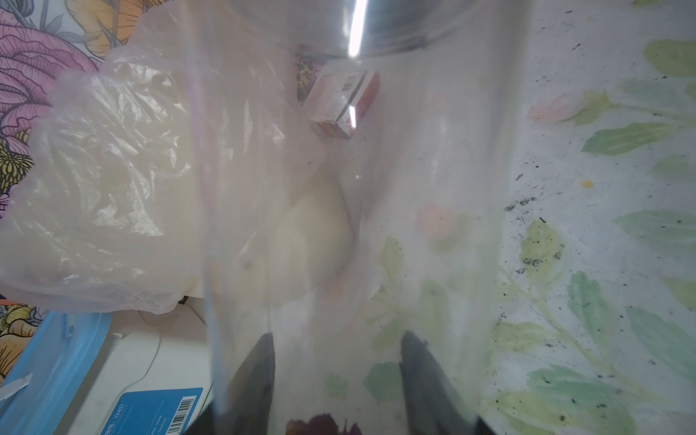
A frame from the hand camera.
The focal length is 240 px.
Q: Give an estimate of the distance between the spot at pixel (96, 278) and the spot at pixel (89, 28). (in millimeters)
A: 451 millimetres
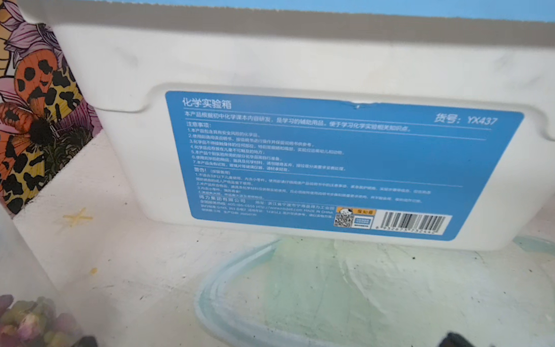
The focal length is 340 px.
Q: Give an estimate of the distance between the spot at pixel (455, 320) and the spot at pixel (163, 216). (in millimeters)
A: 198 millimetres
